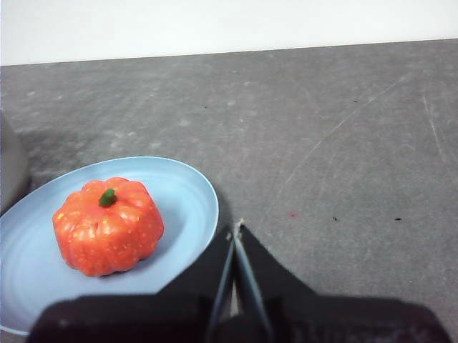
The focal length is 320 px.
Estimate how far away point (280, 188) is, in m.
0.330
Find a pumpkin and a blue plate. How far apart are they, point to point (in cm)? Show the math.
Pumpkin: at (108, 226), depth ≈ 23.0 cm
Blue plate: at (194, 199), depth ≈ 31.8 cm
Offset in the image plane ≈ 5.1 cm
Depth offset = 31.8 - 23.0 = 8.8 cm
Distance = sqrt(offset in the image plane^2 + depth offset^2) = sqrt(5.1^2 + 8.8^2) = 10.2 cm
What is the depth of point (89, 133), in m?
0.467
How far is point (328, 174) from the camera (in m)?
0.341
